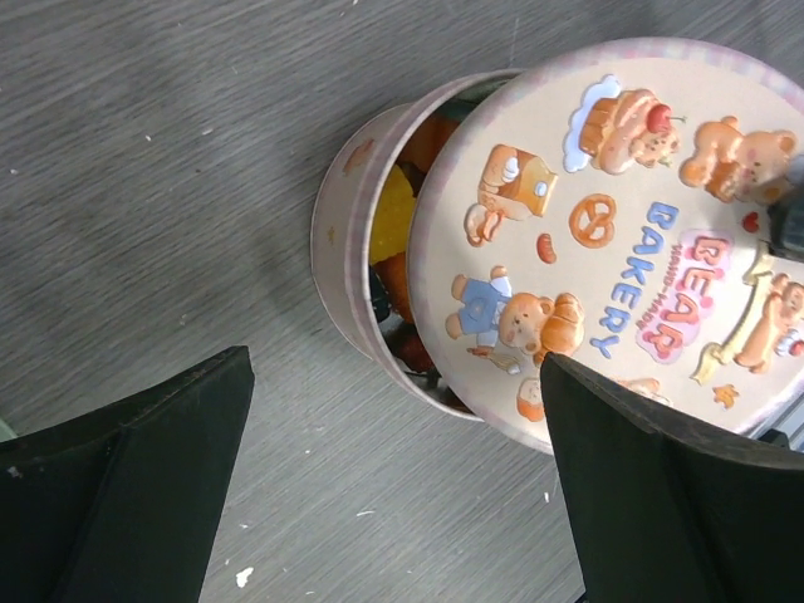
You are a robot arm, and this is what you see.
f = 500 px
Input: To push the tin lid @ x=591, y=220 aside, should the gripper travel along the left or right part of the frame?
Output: right
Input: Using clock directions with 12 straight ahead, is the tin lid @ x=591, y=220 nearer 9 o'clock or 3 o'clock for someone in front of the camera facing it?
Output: 9 o'clock
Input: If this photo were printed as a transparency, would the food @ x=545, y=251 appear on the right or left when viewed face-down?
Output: left
